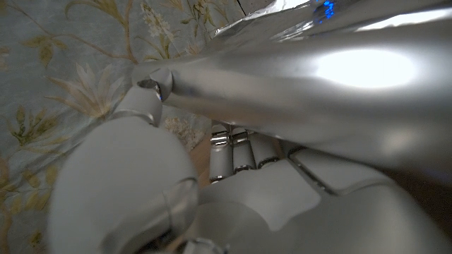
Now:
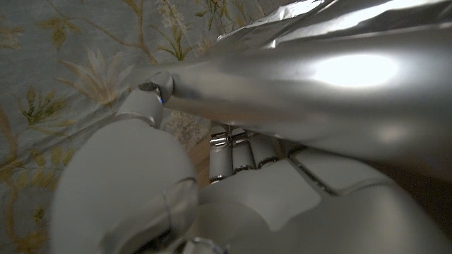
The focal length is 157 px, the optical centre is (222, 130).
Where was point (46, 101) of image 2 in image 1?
[38, 120]
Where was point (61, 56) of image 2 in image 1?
[50, 73]
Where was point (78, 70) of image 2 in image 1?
[68, 86]
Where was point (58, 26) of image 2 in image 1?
[45, 43]
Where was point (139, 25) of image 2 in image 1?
[126, 36]
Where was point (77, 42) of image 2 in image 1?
[65, 58]
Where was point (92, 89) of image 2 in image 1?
[83, 104]
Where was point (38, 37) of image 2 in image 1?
[24, 55]
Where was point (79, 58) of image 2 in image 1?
[68, 73]
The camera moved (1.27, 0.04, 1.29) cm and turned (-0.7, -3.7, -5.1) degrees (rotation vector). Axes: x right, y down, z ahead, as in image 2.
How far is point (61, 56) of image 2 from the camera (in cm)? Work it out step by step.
Same point in image 1: (50, 73)
Lens distortion: small, but non-square pixels can throw off triangulation
Estimated depth: about 28.2 cm
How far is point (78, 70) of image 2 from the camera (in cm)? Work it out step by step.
Same point in image 1: (68, 86)
Lens distortion: small, but non-square pixels can throw off triangulation
Estimated depth: about 29.7 cm
